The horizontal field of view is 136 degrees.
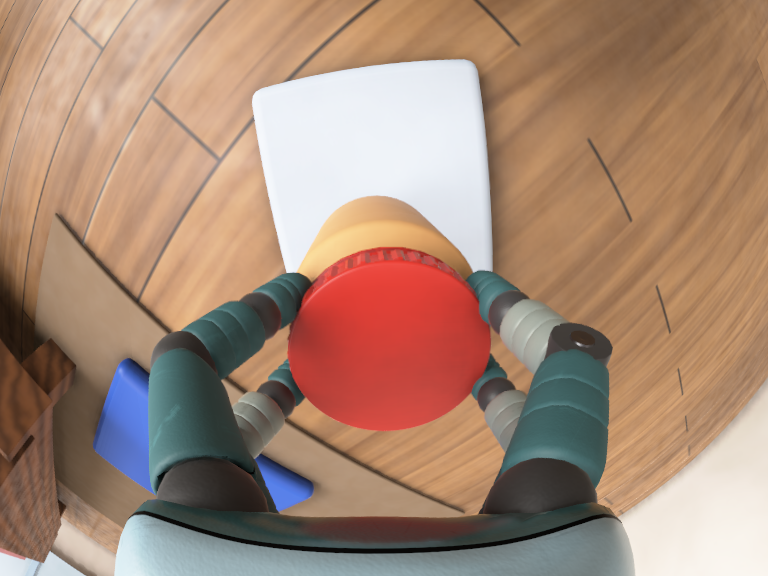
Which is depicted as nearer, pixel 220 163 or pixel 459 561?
pixel 459 561

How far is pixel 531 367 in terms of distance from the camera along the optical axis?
0.263ft

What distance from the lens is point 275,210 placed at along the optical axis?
0.297m

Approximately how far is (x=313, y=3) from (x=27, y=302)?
0.712 m

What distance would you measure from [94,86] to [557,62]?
560 millimetres

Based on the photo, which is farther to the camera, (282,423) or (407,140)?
(407,140)

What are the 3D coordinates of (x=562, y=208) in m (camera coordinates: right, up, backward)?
(0.206, 0.092, -0.328)

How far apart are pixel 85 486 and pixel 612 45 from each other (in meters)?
1.698

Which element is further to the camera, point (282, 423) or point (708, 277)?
point (708, 277)

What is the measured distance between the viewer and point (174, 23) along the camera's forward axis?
223 millimetres

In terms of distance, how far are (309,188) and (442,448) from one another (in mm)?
440

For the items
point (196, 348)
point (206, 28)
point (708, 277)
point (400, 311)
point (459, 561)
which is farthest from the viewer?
point (708, 277)

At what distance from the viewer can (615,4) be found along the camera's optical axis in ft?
0.703

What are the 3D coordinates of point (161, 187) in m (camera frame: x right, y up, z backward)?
(-0.259, 0.117, -0.303)

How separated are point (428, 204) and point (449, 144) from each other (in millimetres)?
61

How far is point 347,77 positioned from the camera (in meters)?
0.248

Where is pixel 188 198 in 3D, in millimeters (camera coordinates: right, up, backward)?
(-221, 101, -311)

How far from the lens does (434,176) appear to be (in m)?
0.287

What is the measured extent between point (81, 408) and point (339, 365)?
2.498 feet

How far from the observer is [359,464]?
0.487 meters

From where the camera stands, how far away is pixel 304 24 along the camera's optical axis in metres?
0.243

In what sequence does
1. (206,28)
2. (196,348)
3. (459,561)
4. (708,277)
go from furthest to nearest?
(708,277) → (206,28) → (196,348) → (459,561)

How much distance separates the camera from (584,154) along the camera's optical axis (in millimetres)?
301
